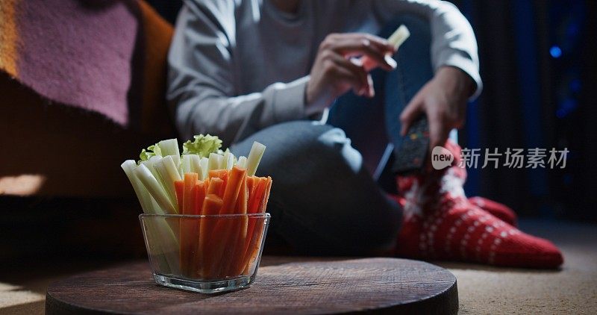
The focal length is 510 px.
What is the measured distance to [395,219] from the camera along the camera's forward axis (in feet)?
2.78

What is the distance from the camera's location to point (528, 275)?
0.69 m

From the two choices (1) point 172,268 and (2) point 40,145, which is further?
(2) point 40,145

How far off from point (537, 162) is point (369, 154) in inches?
13.8

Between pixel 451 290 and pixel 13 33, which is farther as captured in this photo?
pixel 13 33

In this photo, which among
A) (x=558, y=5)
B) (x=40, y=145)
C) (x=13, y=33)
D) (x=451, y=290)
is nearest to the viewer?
(x=451, y=290)

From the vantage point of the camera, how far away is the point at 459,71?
30.9 inches

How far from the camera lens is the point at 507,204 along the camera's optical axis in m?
1.49

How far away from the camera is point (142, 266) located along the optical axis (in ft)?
1.90

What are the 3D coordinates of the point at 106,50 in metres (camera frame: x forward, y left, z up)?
(0.77, 0.29, 0.16)

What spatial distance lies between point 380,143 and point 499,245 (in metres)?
0.34

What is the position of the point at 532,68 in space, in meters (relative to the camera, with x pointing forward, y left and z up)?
(1.35, -0.62, 0.24)

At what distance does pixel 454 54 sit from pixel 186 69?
1.44 feet

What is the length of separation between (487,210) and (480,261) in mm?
256

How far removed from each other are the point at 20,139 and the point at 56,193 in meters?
0.11

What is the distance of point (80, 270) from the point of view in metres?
0.75

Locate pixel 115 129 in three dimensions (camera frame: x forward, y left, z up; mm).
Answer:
(789, 284, 43)

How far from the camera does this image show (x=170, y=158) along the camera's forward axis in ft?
1.42

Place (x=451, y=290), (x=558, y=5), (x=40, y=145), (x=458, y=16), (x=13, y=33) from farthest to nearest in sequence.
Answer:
(x=558, y=5) → (x=458, y=16) → (x=40, y=145) → (x=13, y=33) → (x=451, y=290)

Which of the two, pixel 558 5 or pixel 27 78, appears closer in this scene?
pixel 27 78

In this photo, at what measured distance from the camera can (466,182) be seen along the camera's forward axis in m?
1.06

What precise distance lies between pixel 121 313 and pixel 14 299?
0.29 metres

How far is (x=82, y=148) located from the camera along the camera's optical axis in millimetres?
782
